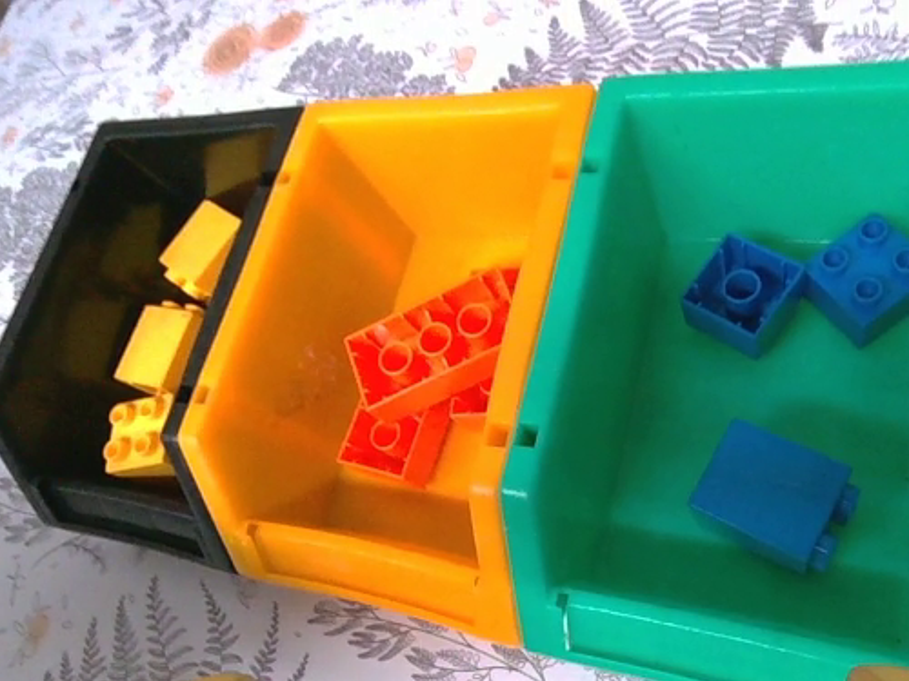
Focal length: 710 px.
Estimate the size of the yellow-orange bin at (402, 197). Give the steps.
Physical span ≈ 18.0 cm
Opposite edges: (341, 593), (409, 99)
Span in pixels = sqrt((409 - 341)^2 + (593 - 99)^2) = 499 px
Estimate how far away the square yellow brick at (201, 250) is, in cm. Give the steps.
Physical span ≈ 4.4 cm
Opposite edges: (179, 286), (226, 210)
Span in pixels = sqrt((226 - 179)^2 + (286 - 210)^2) = 89 px
Distance = focal length * physical span / span in pixels = 710 * 4.4 / 89 = 35.1 cm
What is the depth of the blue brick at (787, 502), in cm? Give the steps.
Physical span ≈ 4.0 cm
Opposite edges: (709, 464), (833, 524)
Span in pixels = sqrt((833 - 709)^2 + (524 - 464)^2) = 138 px
Distance = focal length * physical span / span in pixels = 710 * 4.0 / 138 = 20.6 cm
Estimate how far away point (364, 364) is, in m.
0.261
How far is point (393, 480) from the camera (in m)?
0.294
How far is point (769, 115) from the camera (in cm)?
21.3
